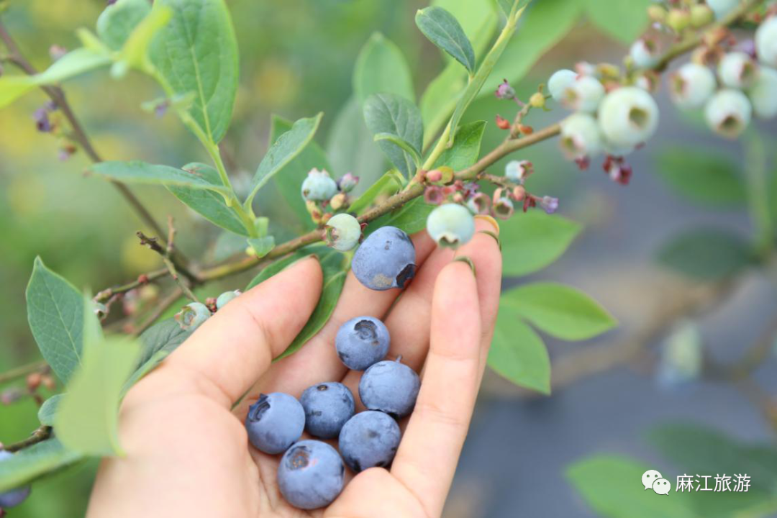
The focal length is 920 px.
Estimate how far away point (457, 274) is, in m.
0.230
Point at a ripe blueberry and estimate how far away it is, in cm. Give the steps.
Position in the image: (311, 475)
Edge pixels: (296, 507), (324, 442)
Apparent size = √((324 − 296)² + (507 − 442)²) = 71 px
Real size ≈ 1.8 cm
Distance = focal length × real size ÷ apparent size = 920 × 1.8 ÷ 71 = 23.3 cm
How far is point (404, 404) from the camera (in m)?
0.247
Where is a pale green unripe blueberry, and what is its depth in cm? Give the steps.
Position in the image: (628, 116)
Edge pixels: (610, 142), (646, 91)
Apparent size = √((646 − 610)² + (142 − 91)²) = 62 px
Real size ≈ 1.2 cm
Distance = focal length × real size ÷ apparent size = 920 × 1.2 ÷ 62 = 17.8 cm
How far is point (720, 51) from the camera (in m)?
0.186
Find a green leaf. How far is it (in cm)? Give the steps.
Position in the image: (155, 174)
Edge pixels: (90, 166), (226, 189)
Apparent size = √((226 − 90)² + (189 − 166)²) = 138 px
Real size ≈ 2.9 cm
Distance = focal length × real size ÷ apparent size = 920 × 2.9 ÷ 138 = 19.3 cm
